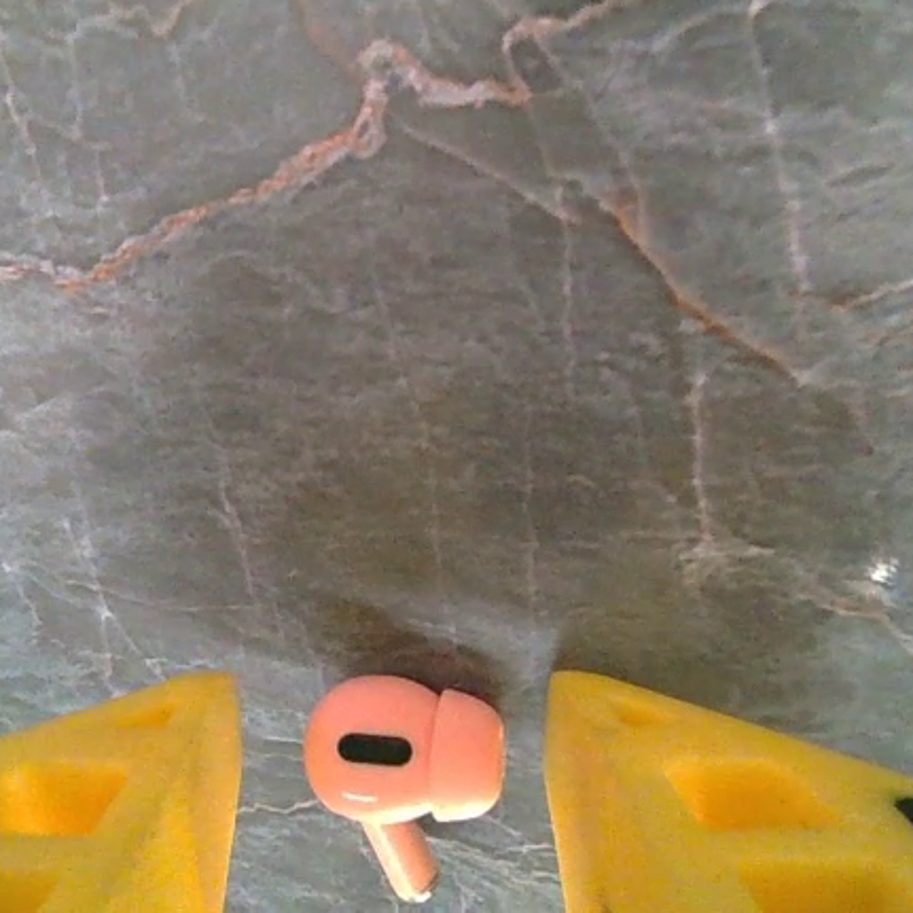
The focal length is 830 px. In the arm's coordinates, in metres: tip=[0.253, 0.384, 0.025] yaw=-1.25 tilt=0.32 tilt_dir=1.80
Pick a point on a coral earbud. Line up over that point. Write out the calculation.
Coral earbud: pixel (403, 753)
Where the gripper would land: (393, 709)
Gap right in the picture ≈ 0.003 m
Gap up in the picture ≈ -0.002 m
Picture right, in the arm's axes = (cos(yaw), sin(yaw)) = (cos(-1.25), sin(-1.25)) = (0.315, -0.949)
Picture up, in the arm's axes = (-sin(yaw), cos(yaw)) = (0.949, 0.315)
Move = gap right × picture right + gap up × picture up = 0.003 × (0.315, -0.949) + (-0.002) × (0.949, 0.315) = (-0.001, -0.003) m
Target = tip + move = (0.253, 0.384) + (-0.001, -0.003) = (0.252, 0.381) m
Distance to move = √((-0.001)² + (-0.003)²) = 0.003 m
Lined up to begin with (within 0.02 m)? 0.003 < 0.02, so yes
